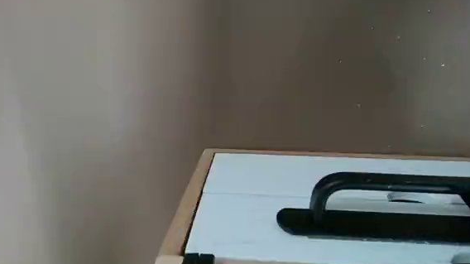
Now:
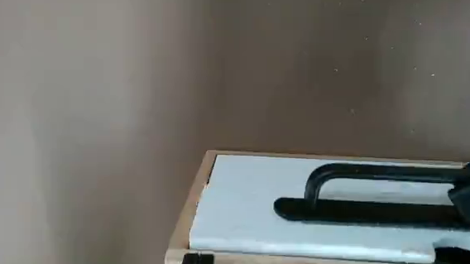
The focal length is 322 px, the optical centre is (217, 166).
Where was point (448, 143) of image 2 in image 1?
[463, 138]
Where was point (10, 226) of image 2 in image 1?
[5, 228]
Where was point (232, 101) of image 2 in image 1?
[233, 96]
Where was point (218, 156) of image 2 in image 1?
[217, 155]
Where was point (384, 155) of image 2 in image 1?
[393, 151]
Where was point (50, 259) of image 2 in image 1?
[47, 262]
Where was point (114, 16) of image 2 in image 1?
[108, 9]
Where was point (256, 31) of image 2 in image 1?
[256, 22]
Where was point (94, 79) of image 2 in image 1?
[89, 74]
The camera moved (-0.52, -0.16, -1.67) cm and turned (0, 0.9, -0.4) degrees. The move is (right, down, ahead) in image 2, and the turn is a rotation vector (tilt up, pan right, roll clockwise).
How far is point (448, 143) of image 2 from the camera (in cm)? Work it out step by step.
In image 1: (463, 138)
Lens distortion: small
With the camera's turn undone = (463, 138) rotated by (0, -0.9, 0.4) degrees = (455, 140)
Disparity in x = 455 − 448 = 7 px, too small to triangulate
Depth ≈ 34.4 cm
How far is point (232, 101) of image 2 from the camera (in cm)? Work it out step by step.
In image 1: (233, 96)
Lens distortion: small
With the camera's turn undone = (233, 96) rotated by (0, -0.9, 0.4) degrees = (228, 96)
Disparity in y = 96 − 101 = -5 px, too small to triangulate
Depth ≈ 35.0 cm
